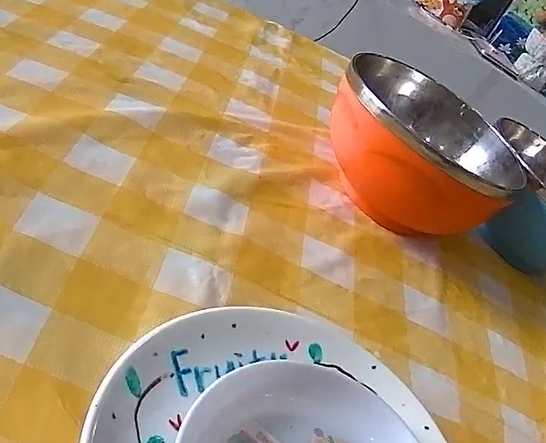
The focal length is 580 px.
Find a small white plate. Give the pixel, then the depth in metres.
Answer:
(300, 423), 0.176 metres

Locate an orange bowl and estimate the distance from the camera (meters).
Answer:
(409,181), 0.290 meters

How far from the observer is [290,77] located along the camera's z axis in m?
0.44

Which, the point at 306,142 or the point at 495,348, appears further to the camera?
the point at 306,142

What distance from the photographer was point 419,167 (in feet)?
0.92

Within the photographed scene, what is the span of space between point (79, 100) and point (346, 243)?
0.521ft

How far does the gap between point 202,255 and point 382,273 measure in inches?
4.08

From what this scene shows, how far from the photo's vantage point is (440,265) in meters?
0.33

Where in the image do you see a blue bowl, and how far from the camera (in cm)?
(541, 236), 34.7 cm

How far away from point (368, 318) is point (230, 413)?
11.8cm

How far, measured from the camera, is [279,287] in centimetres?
25.2

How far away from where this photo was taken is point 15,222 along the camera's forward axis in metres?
0.21

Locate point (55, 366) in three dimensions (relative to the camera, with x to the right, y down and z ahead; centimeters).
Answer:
(-7.0, 4.6, 17.4)

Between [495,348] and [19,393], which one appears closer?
[19,393]

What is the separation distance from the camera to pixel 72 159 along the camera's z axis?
0.835 ft

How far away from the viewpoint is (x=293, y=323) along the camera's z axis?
211 millimetres

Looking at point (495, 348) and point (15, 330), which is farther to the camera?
point (495, 348)

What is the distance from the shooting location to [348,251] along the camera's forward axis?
0.30 metres

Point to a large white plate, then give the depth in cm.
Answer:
(128, 399), 15.7 cm

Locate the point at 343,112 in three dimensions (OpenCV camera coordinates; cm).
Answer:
(3.9, -5.9, 30.9)

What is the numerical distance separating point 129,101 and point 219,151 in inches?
2.26
